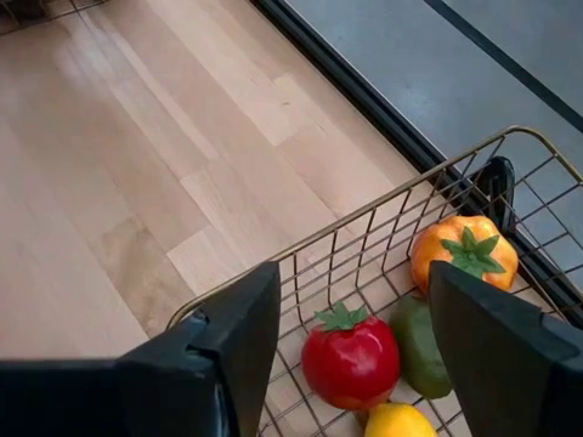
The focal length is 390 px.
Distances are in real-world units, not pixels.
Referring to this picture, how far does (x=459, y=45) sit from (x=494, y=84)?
22.0 centimetres

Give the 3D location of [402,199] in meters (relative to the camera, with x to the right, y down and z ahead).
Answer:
(0.110, -0.019, 0.386)

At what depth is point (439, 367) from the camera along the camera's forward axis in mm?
288

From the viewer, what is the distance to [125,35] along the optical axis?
444 millimetres

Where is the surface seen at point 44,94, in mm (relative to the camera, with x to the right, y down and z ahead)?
(-246, -124, 409)

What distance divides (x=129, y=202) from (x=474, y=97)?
1447mm

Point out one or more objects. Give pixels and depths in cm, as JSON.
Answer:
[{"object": "lemon", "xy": [400, 420], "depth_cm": 27.5}]

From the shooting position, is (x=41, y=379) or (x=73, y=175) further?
(x=73, y=175)

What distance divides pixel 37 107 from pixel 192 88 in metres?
0.15

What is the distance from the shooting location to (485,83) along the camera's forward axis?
148.8 cm

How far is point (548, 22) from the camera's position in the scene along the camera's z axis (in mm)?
1634

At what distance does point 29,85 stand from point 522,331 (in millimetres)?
484

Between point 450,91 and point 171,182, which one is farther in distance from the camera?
point 450,91

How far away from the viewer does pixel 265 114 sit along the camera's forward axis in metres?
0.41

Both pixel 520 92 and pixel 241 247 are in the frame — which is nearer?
pixel 241 247

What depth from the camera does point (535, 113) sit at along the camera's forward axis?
144.5 cm

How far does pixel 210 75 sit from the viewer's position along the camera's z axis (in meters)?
0.43

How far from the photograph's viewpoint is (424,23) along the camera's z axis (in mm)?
1593
